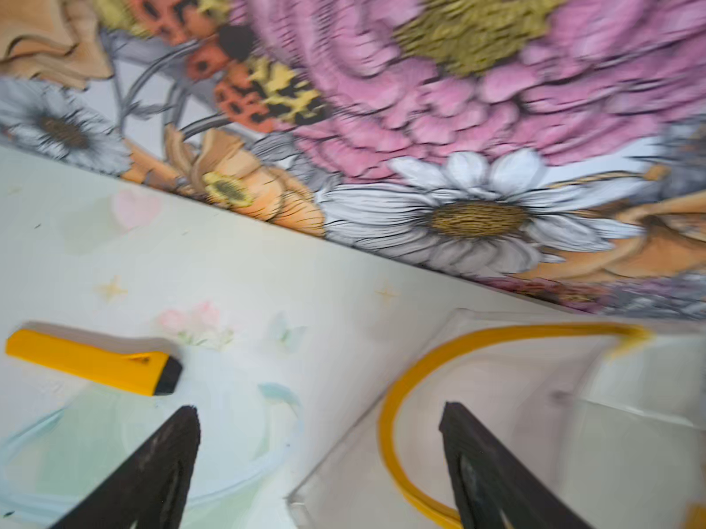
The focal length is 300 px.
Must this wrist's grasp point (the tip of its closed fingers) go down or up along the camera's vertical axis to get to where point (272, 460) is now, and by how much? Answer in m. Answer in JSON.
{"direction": "down", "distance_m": 0.139}

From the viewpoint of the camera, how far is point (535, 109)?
8.85 inches

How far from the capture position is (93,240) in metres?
0.29

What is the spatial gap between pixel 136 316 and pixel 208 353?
0.272 ft

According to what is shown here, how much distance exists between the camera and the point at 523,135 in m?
0.25

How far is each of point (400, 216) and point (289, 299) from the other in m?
0.16

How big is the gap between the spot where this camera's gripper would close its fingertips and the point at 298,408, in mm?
257

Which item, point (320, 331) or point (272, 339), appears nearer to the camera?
point (272, 339)

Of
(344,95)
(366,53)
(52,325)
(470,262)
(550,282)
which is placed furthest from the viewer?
(550,282)

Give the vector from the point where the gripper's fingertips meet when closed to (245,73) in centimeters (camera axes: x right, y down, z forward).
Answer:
(-6.9, -17.9, 11.1)

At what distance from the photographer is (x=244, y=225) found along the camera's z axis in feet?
1.21

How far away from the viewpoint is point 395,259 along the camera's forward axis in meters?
0.46

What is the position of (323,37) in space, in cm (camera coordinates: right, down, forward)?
(-1.9, -13.6, 18.5)

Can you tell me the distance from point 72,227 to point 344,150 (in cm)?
30.1

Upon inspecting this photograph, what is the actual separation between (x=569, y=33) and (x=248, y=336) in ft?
1.15

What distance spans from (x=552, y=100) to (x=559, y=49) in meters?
0.04

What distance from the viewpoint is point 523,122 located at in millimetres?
235

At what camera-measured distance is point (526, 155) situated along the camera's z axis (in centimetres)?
26.4

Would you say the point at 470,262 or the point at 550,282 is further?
the point at 550,282

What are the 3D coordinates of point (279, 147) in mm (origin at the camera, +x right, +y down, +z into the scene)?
(-69, -102, 270)

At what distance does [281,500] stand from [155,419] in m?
0.14

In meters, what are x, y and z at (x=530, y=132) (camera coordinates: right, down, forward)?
(0.136, -0.096, 0.244)

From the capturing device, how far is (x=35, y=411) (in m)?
0.24

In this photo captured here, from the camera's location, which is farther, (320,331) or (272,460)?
(320,331)

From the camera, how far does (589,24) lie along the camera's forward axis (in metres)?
0.18

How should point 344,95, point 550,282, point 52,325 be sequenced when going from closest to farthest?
point 344,95, point 52,325, point 550,282

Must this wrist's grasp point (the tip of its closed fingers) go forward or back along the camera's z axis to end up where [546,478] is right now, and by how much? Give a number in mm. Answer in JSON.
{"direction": "forward", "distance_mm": 121}
